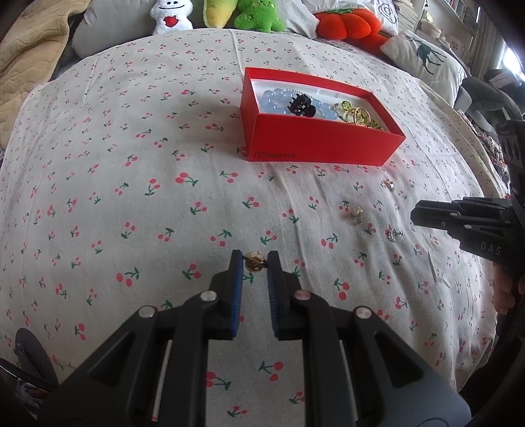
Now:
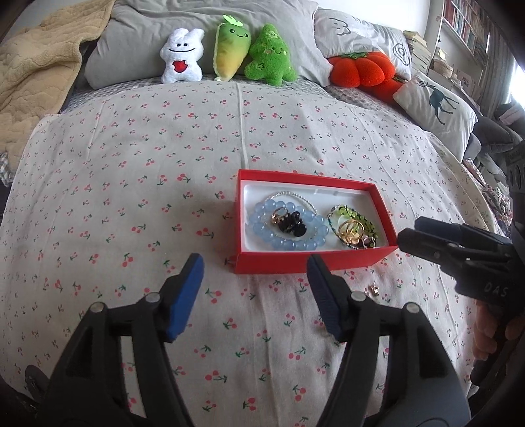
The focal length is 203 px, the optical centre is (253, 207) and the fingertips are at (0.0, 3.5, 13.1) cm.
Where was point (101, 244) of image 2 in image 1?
[102, 155]
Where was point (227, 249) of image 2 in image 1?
[238, 140]
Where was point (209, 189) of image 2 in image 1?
[214, 97]
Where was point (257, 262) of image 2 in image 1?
[276, 129]
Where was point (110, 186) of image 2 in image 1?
[111, 111]
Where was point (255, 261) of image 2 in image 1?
[274, 128]
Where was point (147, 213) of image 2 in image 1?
[151, 122]
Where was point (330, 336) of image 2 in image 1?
[359, 223]
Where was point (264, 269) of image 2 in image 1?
[281, 144]
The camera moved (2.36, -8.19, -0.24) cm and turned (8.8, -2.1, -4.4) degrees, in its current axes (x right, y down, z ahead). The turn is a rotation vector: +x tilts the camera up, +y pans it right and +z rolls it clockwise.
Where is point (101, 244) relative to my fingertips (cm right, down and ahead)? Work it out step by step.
Same point in image 1: (102, 155)
Lens distortion: too large to triangulate
Depth ≈ 17.8 cm
Right of the camera ≈ -17.3 cm
Down from the camera ≈ 4.3 cm
From the fingertips = (right, down, depth) - fingertips = (-17.3, 4.3, 17.8) - (0.0, 3.5, 13.1) = (-17.3, 0.8, 4.7) cm
If I closed now, would that point be between the fingertips? no
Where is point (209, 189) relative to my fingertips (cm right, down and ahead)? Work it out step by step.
Same point in image 1: (214, 97)
Lens distortion: too large to triangulate
Depth ≈ 24.6 cm
Right of the camera ≈ -5.5 cm
Down from the camera ≈ -2.3 cm
From the fingertips = (right, down, depth) - fingertips = (-5.5, -2.3, 24.6) - (0.0, 3.5, 13.1) = (-5.5, -5.8, 11.5) cm
If I closed now, would that point be between the fingertips? no
